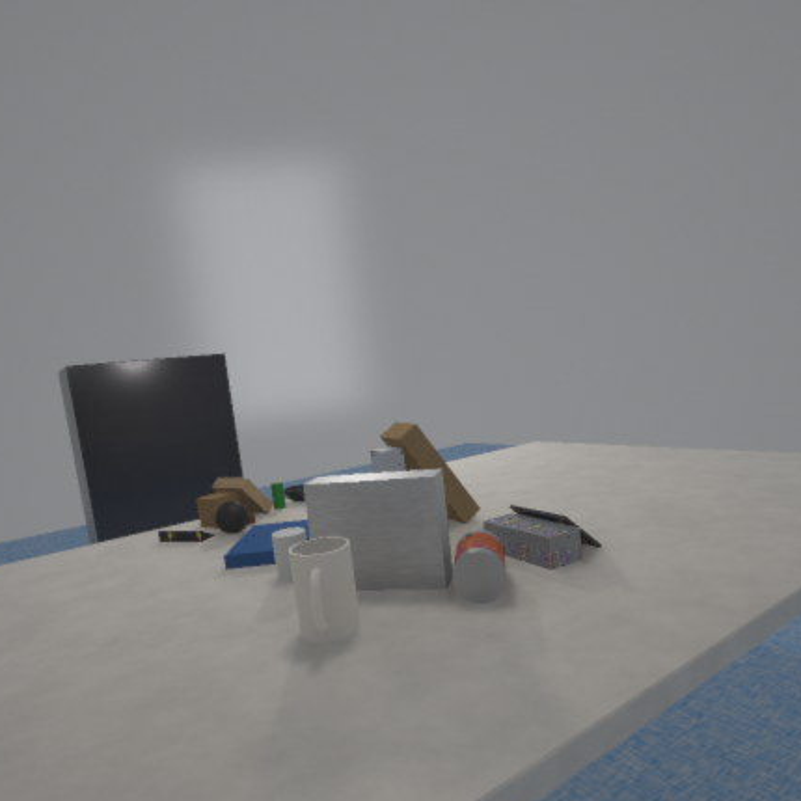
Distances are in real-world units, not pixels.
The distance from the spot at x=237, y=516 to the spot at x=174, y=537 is 138 millimetres.
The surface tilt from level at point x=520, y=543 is 89 deg.
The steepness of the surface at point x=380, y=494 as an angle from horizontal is 90 deg.
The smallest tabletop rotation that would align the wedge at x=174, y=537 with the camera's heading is 70 deg.
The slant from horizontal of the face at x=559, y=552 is 89 deg.
